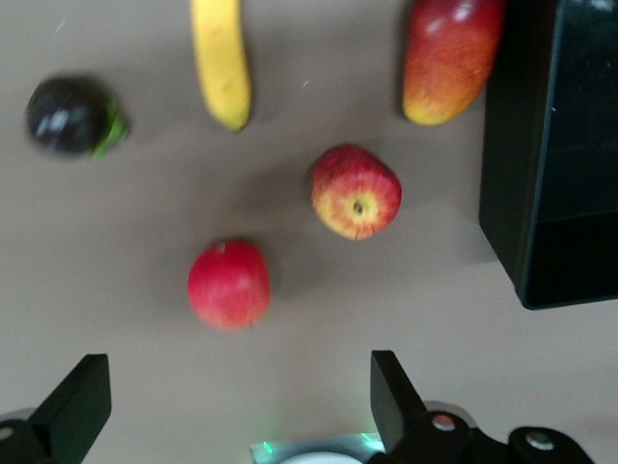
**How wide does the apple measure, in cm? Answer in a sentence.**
The real-world width of the apple is close to 7.7cm.

